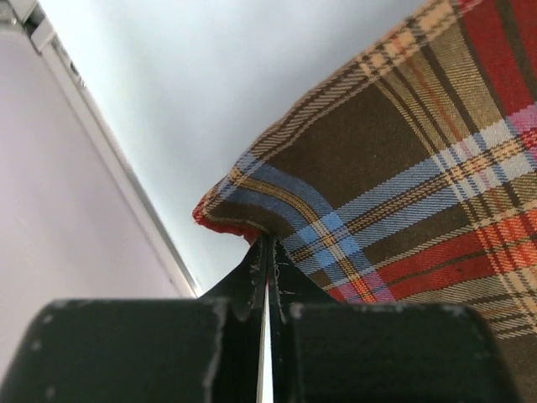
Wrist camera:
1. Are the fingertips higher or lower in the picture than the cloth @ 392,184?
lower
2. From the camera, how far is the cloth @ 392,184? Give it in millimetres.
115 mm
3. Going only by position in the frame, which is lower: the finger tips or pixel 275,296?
pixel 275,296
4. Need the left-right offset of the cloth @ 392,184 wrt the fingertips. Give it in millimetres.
44 mm to the right
